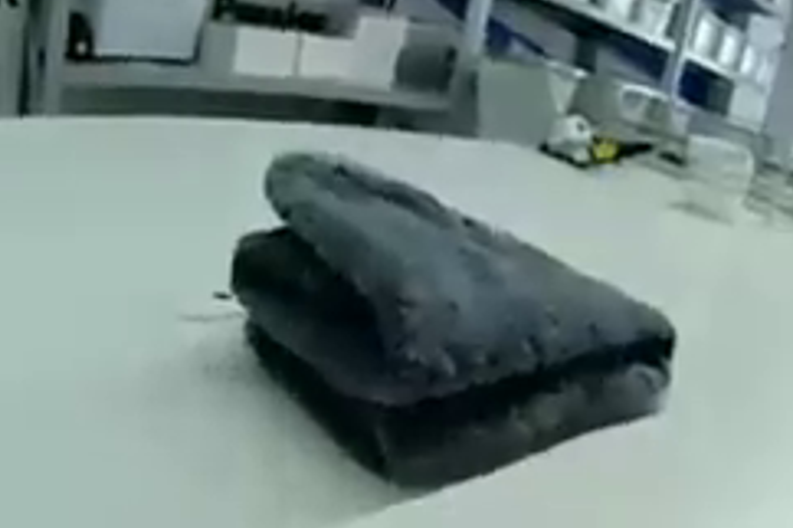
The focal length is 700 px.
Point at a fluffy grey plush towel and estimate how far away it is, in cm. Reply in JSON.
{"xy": [450, 349], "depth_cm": 24.9}
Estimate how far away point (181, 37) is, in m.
2.089
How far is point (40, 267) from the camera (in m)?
0.373
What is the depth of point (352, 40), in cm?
237.9
